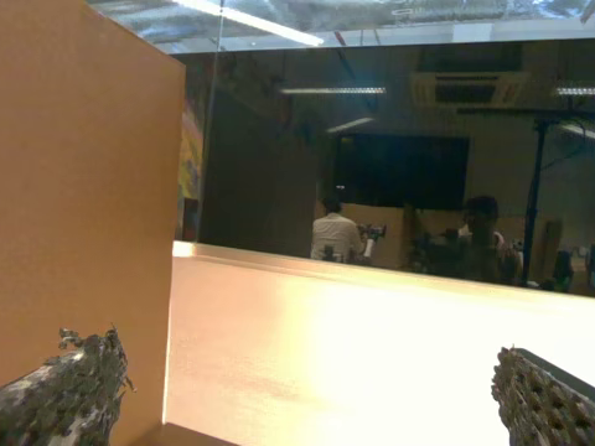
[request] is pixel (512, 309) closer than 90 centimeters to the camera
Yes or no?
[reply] yes
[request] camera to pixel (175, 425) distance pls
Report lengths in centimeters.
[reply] roughly 87.0 centimeters
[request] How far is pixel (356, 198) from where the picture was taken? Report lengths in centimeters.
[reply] roughly 87.0 centimeters
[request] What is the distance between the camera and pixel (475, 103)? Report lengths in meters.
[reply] roughly 0.811 meters
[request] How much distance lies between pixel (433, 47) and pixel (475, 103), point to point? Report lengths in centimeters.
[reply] roughly 14.3 centimeters
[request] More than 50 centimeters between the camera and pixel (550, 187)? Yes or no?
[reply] yes
